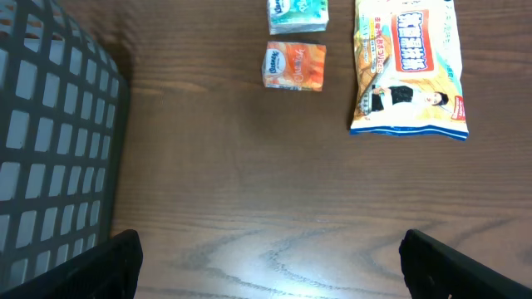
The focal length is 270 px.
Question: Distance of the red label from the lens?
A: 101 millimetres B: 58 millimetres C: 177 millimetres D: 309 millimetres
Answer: D: 309 millimetres

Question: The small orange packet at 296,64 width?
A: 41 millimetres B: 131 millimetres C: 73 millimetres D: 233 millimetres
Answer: C: 73 millimetres

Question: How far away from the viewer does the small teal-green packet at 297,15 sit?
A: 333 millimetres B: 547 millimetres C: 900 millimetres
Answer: A: 333 millimetres

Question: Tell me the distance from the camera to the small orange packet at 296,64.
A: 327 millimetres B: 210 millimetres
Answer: A: 327 millimetres

